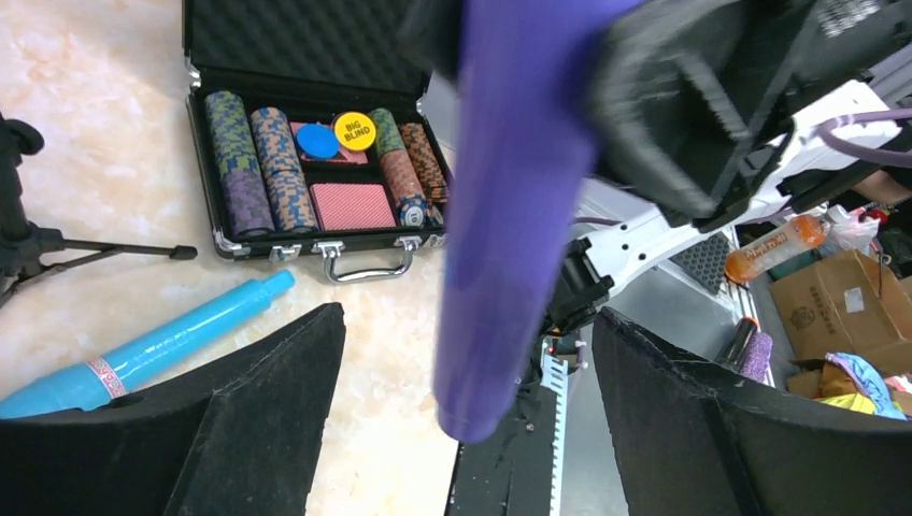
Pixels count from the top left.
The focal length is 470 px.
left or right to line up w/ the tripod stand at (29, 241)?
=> left
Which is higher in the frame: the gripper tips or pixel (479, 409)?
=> the gripper tips
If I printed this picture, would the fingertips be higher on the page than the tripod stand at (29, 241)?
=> no
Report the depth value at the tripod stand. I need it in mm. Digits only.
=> 317
